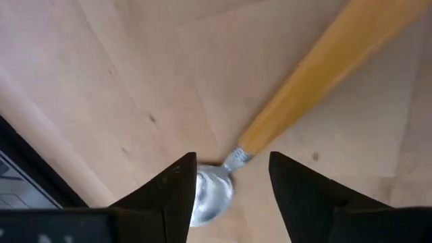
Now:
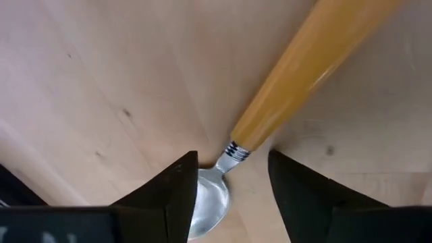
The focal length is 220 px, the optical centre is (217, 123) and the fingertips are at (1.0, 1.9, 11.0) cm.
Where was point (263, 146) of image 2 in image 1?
[265, 151]
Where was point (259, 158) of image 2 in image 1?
[260, 161]
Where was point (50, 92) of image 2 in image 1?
[91, 100]
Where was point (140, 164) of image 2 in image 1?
[159, 159]
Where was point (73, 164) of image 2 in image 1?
[102, 158]
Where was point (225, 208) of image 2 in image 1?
[228, 201]
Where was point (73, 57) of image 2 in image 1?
[113, 73]
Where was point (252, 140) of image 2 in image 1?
[256, 145]
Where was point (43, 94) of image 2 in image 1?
[84, 100]
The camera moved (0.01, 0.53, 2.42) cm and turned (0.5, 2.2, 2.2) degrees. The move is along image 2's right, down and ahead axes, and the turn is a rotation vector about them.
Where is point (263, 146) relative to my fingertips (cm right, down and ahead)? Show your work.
Same point in image 1: (265, 151)
Lens distortion: small
Corrected for the turn = (265, 151) rotated by (-0.5, -2.2, -2.2) degrees = (257, 151)
Shift in x = 257 - 263 = -6 px, too small to triangulate
Estimated depth ≈ 10.1 cm
Right of the camera = (x - centre x) × depth / focal length = (263 - 217) × 10.1 / 220 = 2.1 cm
Down from the camera = (y - centre y) × depth / focal length = (146 - 123) × 10.1 / 220 = 1.1 cm
From the fingertips = (right, down, depth) - fingertips = (2.1, 1.1, 10.1) - (1.0, 1.9, 11.0) = (1.1, -0.8, -0.9) cm
Between the fingers? maybe
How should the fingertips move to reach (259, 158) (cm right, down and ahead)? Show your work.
Same point in image 1: (260, 161)
Lens distortion: small
Corrected for the turn = (260, 161) rotated by (-0.5, -2.2, -2.2) degrees = (253, 161)
Shift in x = 253 - 259 = -6 px, too small to triangulate
Estimated depth ≈ 10.6 cm
Right of the camera = (x - centre x) × depth / focal length = (259 - 217) × 10.6 / 220 = 2.0 cm
Down from the camera = (y - centre y) × depth / focal length = (158 - 123) × 10.6 / 220 = 1.7 cm
From the fingertips = (right, down, depth) - fingertips = (2.0, 1.7, 10.6) - (1.0, 1.9, 11.0) = (1.0, -0.2, -0.4) cm
Between the fingers? yes
